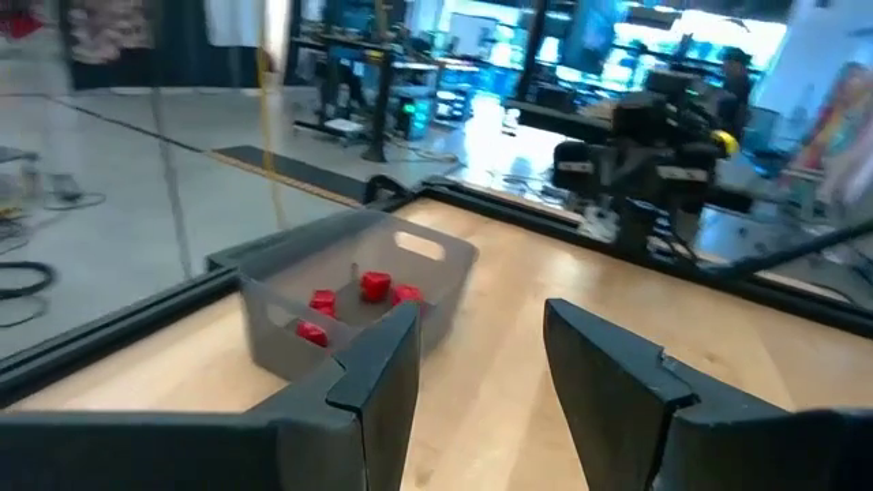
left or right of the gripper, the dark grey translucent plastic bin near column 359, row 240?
left
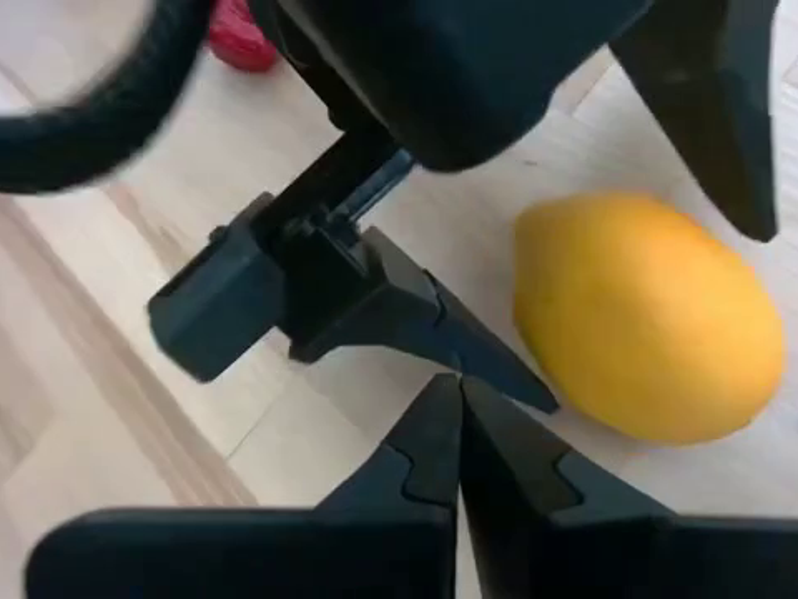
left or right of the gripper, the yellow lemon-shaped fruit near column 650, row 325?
right
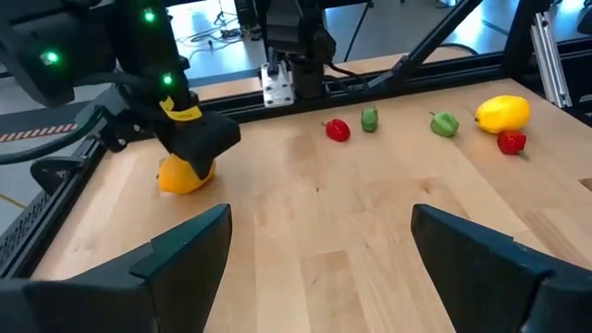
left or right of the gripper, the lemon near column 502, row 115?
right
